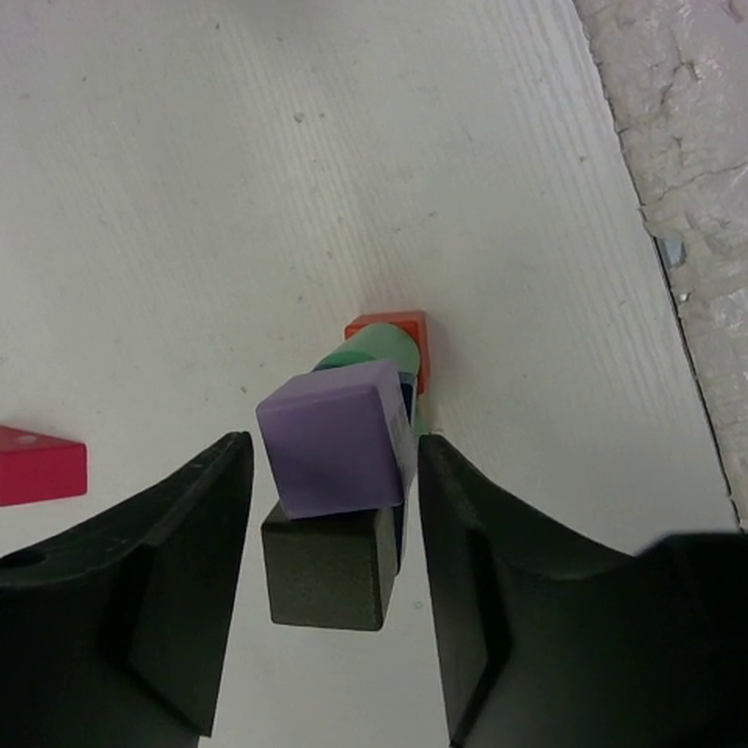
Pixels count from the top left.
(1) If the arm picks up objects in order from the left of the image to the right, which does it grab first, the red block at x=35, y=466 or the purple block at x=337, y=432?
a. the purple block b. the red block
Solution: b
(2) Would the camera flash's light be weaker by the time it reached the purple block at x=337, y=432 than at the red block at x=35, y=466?
a. no b. yes
Solution: a
(3) Looking through the back of a transparency of this image, is the purple block at x=337, y=432 on the right or left of the red block at x=35, y=466?
a. right b. left
Solution: b
(4) Moving straight at a fixed speed, which of the red block at x=35, y=466 or the purple block at x=337, y=432 would take the camera fewer seconds to touch?
a. the red block b. the purple block
Solution: b
(5) Working up from the photo's lower edge, would the dark block at x=329, y=564 be met sooner than the purple block at x=337, y=432?
a. yes b. no
Solution: a
